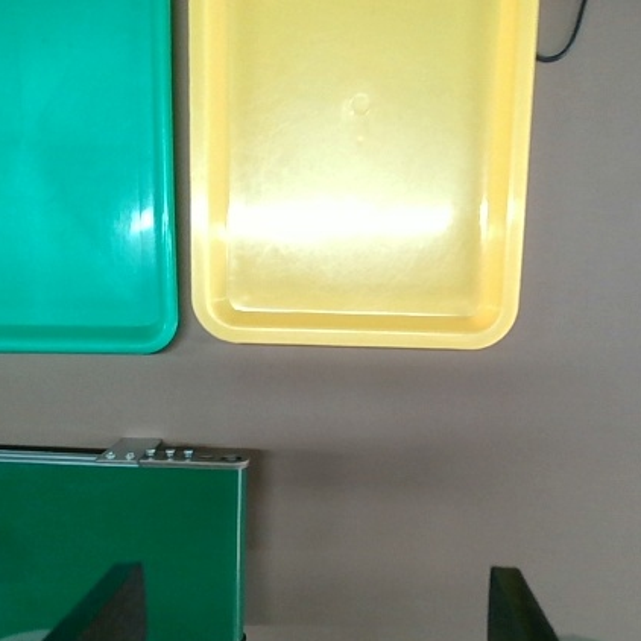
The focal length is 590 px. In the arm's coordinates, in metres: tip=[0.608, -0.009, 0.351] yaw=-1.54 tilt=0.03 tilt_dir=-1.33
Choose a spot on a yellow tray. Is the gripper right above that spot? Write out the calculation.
Yellow tray: pixel (362, 125)
Where the gripper would land: (333, 391)
Gap right in the image: about 0.028 m
Gap up in the image: about 0.222 m
Image right, in the arm's axes = (cos(yaw), sin(yaw)) = (cos(-1.54), sin(-1.54)) = (0.031, -1.000)
Image up, in the arm's axes = (-sin(yaw), cos(yaw)) = (1.000, 0.031)
Move = gap right * image right + gap up * image up = 0.028 * (0.031, -1.000) + 0.222 * (1.000, 0.031) = (0.223, -0.021) m
New position = tip + move = (0.608, -0.009) + (0.223, -0.021) = (0.831, -0.030) m
Length of the move = sqrt(0.223^2 + (-0.021)^2) = 0.224 m
Lined up (within 0.02 m)? 0.224 >= 0.02, so no
